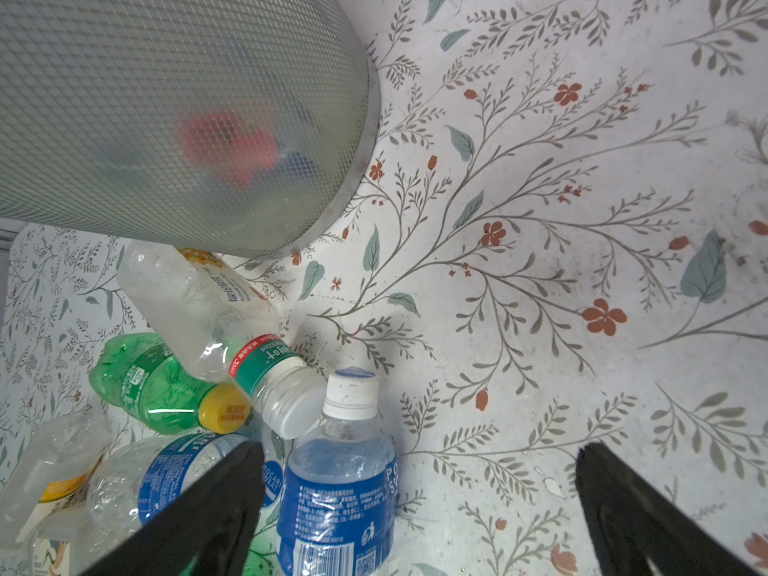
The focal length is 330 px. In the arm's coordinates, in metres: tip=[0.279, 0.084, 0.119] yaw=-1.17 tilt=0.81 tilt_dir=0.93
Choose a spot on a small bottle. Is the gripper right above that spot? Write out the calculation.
Small bottle: pixel (339, 473)
Where the gripper would land: (507, 406)
Offset right in the picture ~ -0.075 m
Offset up in the picture ~ -0.029 m
Picture right, in the arm's axes = (cos(yaw), sin(yaw)) = (cos(-1.17), sin(-1.17)) = (0.390, -0.921)
Picture up, in the arm's axes = (-sin(yaw), cos(yaw)) = (0.921, 0.390)
Move = offset right * picture right + offset up * picture up = -0.075 * (0.390, -0.921) + (-0.029) * (0.921, 0.390) = (-0.056, 0.058) m
Goal = tip + move = (0.279, 0.084) + (-0.056, 0.058) = (0.223, 0.142) m
Distance to move = sqrt((-0.056)**2 + 0.058**2) = 0.081 m
Lined up (within 0.02 m)? 0.081 >= 0.02, so no
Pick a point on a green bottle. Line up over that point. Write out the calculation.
Green bottle: pixel (140, 379)
Where the gripper would land: (507, 406)
Offset right in the picture ~ -0.259 m
Offset up in the picture ~ 0.010 m
Picture right, in the arm's axes = (cos(yaw), sin(yaw)) = (cos(-1.17), sin(-1.17)) = (0.390, -0.921)
Picture up, in the arm's axes = (-sin(yaw), cos(yaw)) = (0.921, 0.390)
Move = offset right * picture right + offset up * picture up = -0.259 * (0.390, -0.921) + 0.010 * (0.921, 0.390) = (-0.092, 0.242) m
Goal = tip + move = (0.279, 0.084) + (-0.092, 0.242) = (0.187, 0.326) m
Distance to move = sqrt((-0.092)**2 + 0.242**2) = 0.259 m
Lined up already (within 0.02 m)? 0.259 >= 0.02, so no
